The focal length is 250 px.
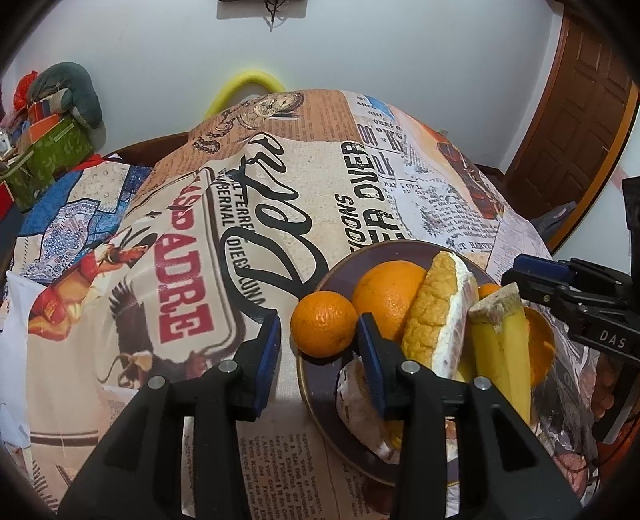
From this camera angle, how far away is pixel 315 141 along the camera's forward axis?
0.339 meters

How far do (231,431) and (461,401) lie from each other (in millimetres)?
72

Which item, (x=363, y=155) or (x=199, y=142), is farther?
(x=199, y=142)

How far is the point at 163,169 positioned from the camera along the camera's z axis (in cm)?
35.6

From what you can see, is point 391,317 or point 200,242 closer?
point 391,317

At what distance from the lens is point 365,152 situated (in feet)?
1.111

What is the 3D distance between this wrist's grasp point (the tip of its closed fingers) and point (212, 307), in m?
0.081

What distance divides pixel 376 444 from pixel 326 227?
19.0cm

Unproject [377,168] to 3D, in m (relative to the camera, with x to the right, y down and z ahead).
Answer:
(0.081, -0.129, 0.333)

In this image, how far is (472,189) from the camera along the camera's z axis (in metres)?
0.347

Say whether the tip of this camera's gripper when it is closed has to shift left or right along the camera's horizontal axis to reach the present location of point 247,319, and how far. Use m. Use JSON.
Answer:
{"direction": "left", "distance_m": 0.048}

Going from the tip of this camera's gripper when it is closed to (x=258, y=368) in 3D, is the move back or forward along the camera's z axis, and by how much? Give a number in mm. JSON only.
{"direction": "back", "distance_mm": 51}

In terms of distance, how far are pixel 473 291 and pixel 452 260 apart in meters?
0.023

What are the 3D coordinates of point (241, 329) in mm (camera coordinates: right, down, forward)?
(-51, 45, 147)

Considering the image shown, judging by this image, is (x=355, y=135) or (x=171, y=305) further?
(x=355, y=135)

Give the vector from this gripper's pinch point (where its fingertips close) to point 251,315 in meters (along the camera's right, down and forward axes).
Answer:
(-0.046, 0.003, 0.025)

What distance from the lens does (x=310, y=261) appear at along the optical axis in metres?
0.207

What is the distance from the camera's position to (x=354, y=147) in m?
0.342

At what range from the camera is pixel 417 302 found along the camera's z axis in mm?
114

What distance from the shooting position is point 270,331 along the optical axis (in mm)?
103

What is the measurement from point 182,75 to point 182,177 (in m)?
1.027

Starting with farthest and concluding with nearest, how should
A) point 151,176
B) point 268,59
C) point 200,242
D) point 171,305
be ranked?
1. point 268,59
2. point 151,176
3. point 200,242
4. point 171,305

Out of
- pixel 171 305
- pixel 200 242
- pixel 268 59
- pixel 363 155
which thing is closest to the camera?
pixel 171 305

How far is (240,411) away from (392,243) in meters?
0.173

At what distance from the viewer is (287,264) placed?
0.647 feet

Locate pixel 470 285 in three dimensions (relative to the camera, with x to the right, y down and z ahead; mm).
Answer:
(82, 15, 118)

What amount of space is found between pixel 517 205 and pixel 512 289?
7.394 feet
